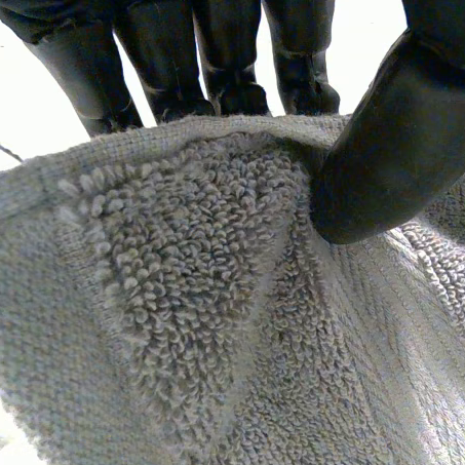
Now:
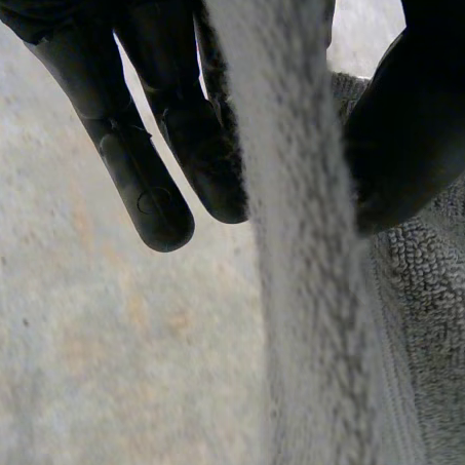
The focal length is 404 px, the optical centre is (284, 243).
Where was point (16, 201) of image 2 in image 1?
out of view
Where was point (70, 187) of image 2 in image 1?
out of view
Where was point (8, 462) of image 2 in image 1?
out of view
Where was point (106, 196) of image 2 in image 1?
out of view
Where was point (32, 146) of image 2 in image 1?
out of view
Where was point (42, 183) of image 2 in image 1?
out of view
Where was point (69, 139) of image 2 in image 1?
out of view
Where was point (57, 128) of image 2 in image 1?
out of view
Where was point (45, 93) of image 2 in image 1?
out of view
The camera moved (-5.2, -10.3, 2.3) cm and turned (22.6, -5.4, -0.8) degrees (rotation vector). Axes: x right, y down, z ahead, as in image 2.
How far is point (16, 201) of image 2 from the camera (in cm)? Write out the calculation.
Match in image 1: out of view, so can't triangulate
Depth by eye ≈ 58.9 cm
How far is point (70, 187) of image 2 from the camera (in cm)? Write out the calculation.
Match in image 1: out of view, so can't triangulate
Depth by eye ≈ 61.3 cm
